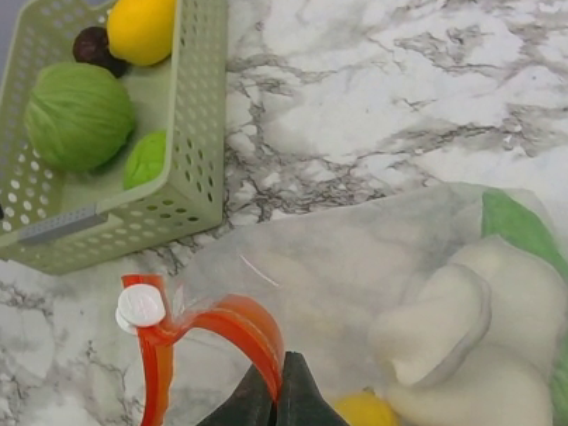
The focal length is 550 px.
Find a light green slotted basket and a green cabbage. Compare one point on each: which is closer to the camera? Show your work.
Light green slotted basket: at (68, 221), depth ≈ 40.4 cm
Green cabbage: at (80, 115), depth ≈ 47.3 cm
Comparison: 40.4 < 47.3
Answer: light green slotted basket
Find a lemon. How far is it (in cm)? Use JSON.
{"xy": [142, 16], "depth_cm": 50.9}
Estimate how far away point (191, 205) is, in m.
0.41
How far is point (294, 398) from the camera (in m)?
0.11
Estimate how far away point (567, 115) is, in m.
0.35
